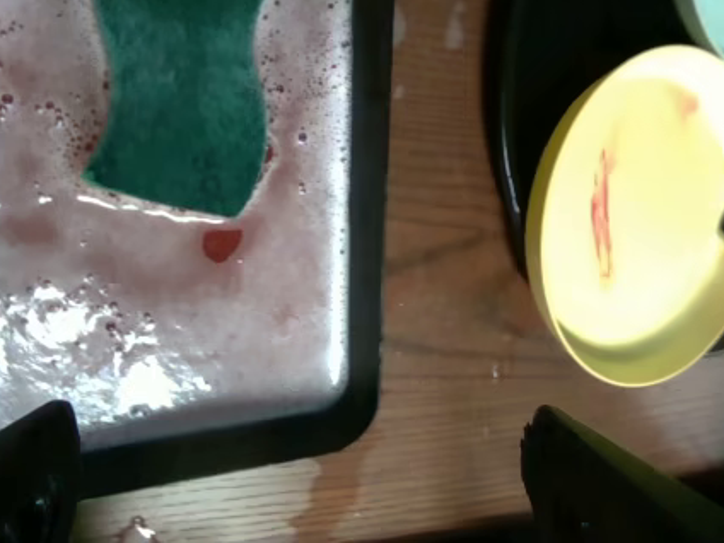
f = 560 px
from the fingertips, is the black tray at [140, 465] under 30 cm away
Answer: yep
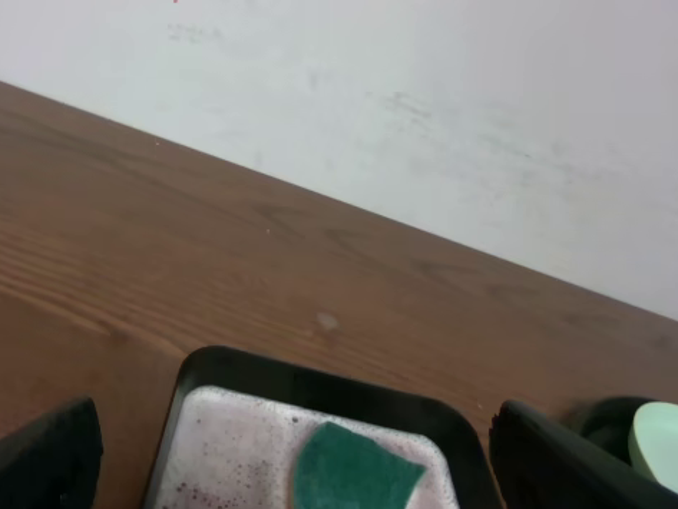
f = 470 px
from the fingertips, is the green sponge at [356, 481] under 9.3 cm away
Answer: nope
